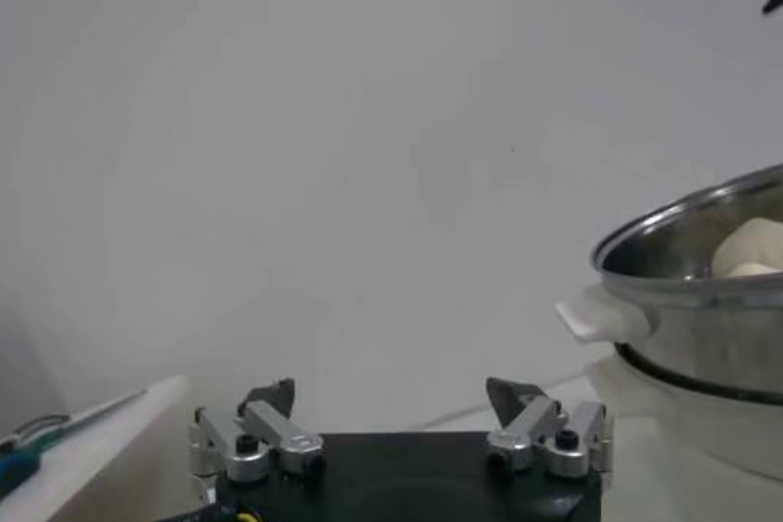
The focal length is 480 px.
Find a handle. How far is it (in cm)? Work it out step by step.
Position in the image: (601, 318)
Edge pixels: (574, 335), (631, 304)
Size in the image = sqrt((631 - 574)^2 + (335 - 304)^2) = 65 px
Physical size ≈ 4.1 cm
Depth = focal length * physical size / size in the image = 480 * 4.1 / 65 = 30.3 cm
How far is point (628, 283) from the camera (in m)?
0.31
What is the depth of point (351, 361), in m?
0.69
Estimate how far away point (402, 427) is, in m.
0.70
